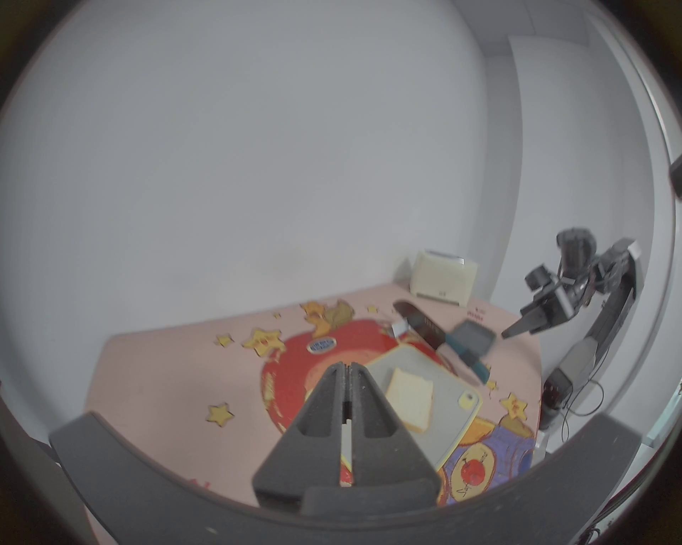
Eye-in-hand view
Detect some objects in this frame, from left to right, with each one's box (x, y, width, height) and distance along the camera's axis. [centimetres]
gray cutting board: [342, 345, 140, 125]; 23.1 cm
bread slice: [386, 368, 48, 65]; 24.3 cm
knife: [394, 300, 96, 84]; 36.7 cm
white toaster: [410, 250, 68, 57]; 59.9 cm

